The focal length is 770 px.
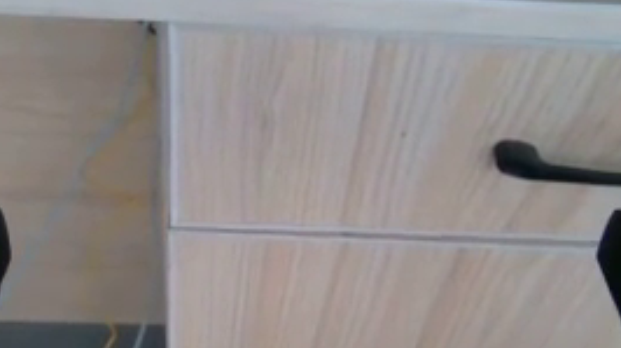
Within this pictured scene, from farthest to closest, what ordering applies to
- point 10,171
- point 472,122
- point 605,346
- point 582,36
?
point 10,171 → point 605,346 → point 472,122 → point 582,36

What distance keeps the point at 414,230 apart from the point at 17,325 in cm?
96.1

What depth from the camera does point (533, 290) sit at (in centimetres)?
46.3

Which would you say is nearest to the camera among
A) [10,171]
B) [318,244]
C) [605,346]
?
[318,244]

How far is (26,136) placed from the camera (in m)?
0.94

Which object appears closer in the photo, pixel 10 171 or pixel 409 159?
pixel 409 159

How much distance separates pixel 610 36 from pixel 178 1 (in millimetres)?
176

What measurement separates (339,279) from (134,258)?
0.72m

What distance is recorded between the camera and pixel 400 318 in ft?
1.55

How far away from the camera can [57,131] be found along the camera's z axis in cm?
93.9

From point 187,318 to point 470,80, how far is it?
218 mm

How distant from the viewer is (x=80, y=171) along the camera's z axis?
989mm

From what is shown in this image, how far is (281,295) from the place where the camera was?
44.7cm

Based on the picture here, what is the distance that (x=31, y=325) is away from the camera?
1190mm

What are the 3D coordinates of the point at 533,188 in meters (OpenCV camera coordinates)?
(0.111, 0.008, 0.400)

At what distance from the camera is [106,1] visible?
0.30 meters

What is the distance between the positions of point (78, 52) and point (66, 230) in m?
0.30

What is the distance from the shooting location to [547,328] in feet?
1.61

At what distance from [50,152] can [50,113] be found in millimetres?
65

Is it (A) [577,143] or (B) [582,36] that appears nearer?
(B) [582,36]

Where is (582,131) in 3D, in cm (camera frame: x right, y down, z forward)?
(12.6, -1.9, 37.7)

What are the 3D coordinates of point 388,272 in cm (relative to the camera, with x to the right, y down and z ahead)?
(4.4, 5.6, 43.9)

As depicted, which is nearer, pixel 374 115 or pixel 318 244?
pixel 374 115
